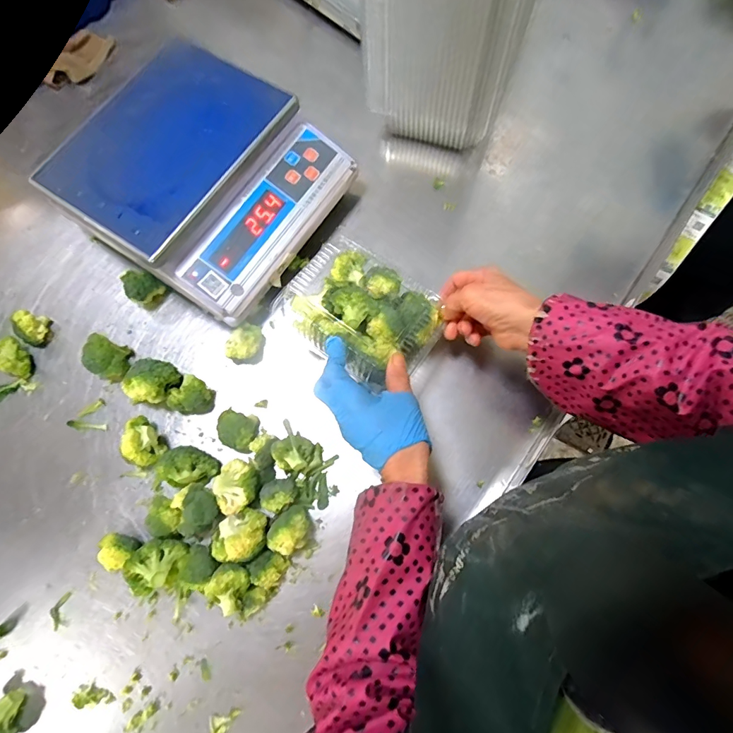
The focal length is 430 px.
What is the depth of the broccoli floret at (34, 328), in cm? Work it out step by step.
Edge pixels: (10, 322), (53, 322)
Physical size: about 5.7 cm
Size in the image = 53 - 10 = 43 px
Depth = focal length * physical size / size in the image = 430 * 5.7 / 43 = 57.0 cm
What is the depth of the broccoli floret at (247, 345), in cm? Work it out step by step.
Edge pixels: (247, 322), (247, 364)
Physical size: about 5.3 cm
Size in the image = 364 - 322 = 42 px
Depth = focal length * physical size / size in the image = 430 * 5.3 / 42 = 54.3 cm
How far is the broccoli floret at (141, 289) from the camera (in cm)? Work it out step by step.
Edge pixels: (123, 273), (161, 302)
Physical size: about 6.5 cm
Size in the image = sqrt((161 - 123)^2 + (302 - 273)^2) = 48 px
Depth = focal length * physical size / size in the image = 430 * 6.5 / 48 = 58.2 cm
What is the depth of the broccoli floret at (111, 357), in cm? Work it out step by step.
Edge pixels: (82, 347), (128, 369)
Physical size: about 6.5 cm
Size in the image = sqrt((128 - 82)^2 + (369 - 347)^2) = 51 px
Depth = focal length * physical size / size in the image = 430 * 6.5 / 51 = 54.8 cm
